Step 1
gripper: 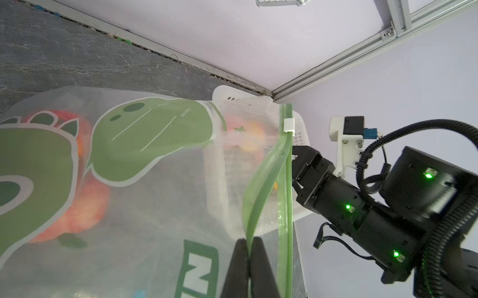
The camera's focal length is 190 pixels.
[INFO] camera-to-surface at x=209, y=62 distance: 507 millimeters
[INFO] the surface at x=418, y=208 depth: 166 millimeters
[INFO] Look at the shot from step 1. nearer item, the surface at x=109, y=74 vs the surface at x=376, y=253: the surface at x=376, y=253
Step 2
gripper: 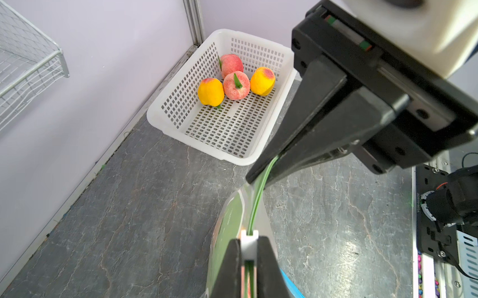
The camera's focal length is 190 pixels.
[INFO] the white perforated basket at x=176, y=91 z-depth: 465 millimeters
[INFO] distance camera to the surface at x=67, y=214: 434 millimeters
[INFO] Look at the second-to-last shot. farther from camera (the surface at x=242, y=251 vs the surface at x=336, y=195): the surface at x=336, y=195
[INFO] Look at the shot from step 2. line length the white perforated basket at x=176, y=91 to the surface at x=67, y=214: 350 millimeters
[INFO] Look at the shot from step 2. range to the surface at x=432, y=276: 370 millimeters
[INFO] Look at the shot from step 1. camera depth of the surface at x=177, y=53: 438 millimeters
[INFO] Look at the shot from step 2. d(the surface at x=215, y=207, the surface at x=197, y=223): 50 millimeters
